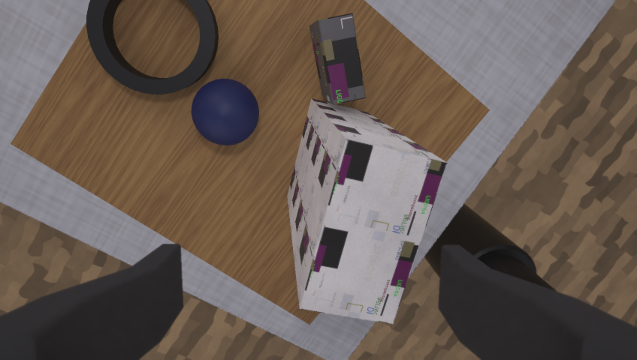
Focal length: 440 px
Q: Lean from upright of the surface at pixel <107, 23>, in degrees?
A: Approx. 0 deg.
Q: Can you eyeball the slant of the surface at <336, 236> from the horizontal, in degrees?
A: Approx. 0 deg.
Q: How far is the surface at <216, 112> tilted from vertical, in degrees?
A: Approx. 79 deg.
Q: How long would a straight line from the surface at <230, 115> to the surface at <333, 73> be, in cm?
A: Approx. 8.9 cm.
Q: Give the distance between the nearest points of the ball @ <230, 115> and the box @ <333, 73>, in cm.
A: Approx. 5.8 cm.
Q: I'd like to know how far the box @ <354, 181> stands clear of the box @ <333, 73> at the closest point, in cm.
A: Approx. 0.5 cm.
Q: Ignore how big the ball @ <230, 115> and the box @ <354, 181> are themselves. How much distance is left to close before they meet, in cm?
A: Approx. 4.3 cm.
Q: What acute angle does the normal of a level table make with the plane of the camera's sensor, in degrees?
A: Approx. 73 deg.
